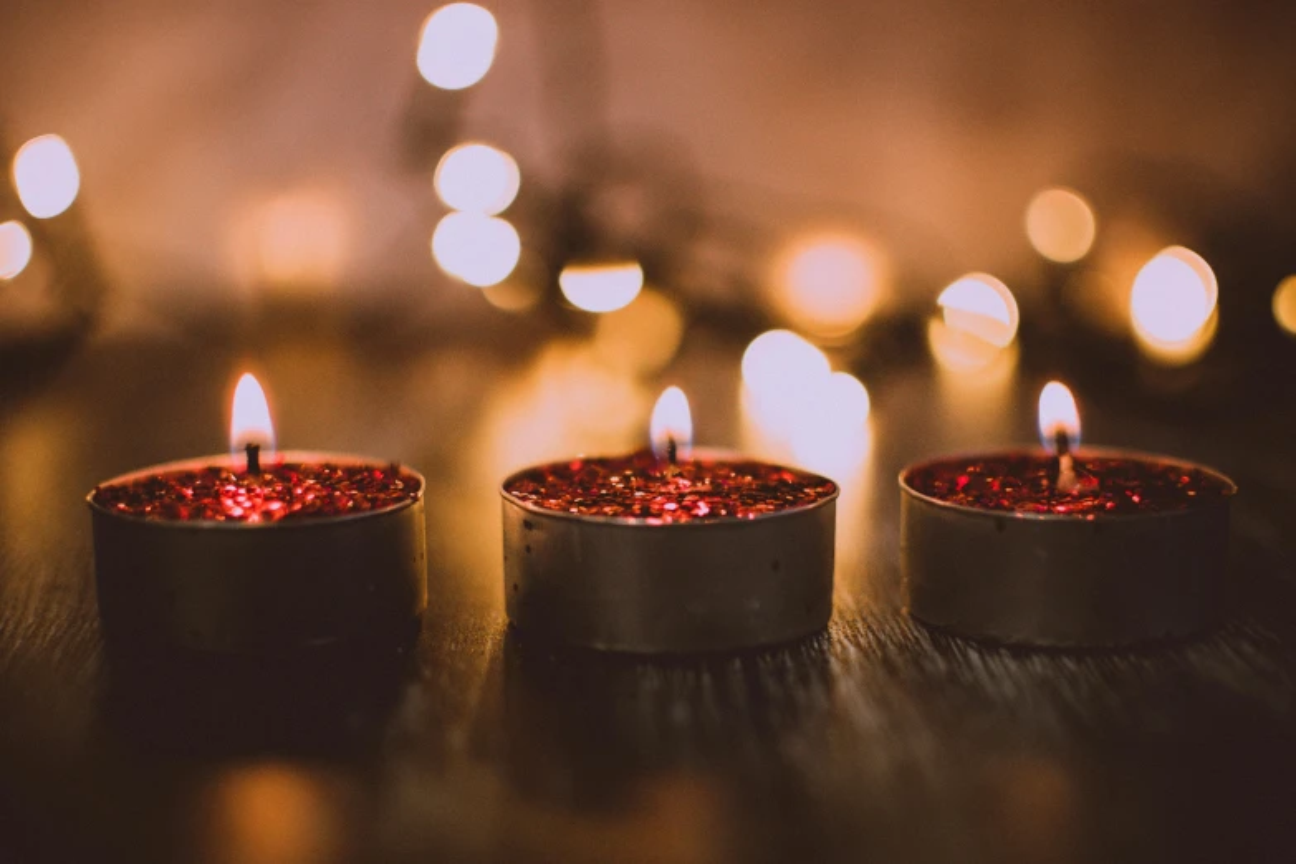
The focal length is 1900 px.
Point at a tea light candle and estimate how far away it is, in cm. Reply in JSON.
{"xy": [669, 547], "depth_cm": 20.9}
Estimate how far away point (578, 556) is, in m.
0.213
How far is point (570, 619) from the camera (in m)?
0.216
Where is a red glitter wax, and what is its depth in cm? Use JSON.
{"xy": [667, 489], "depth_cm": 23.1}
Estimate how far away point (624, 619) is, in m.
0.213
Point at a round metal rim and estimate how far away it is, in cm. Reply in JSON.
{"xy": [255, 523], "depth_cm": 21.0}
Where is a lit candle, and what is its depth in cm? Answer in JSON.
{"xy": [260, 545], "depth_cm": 21.0}
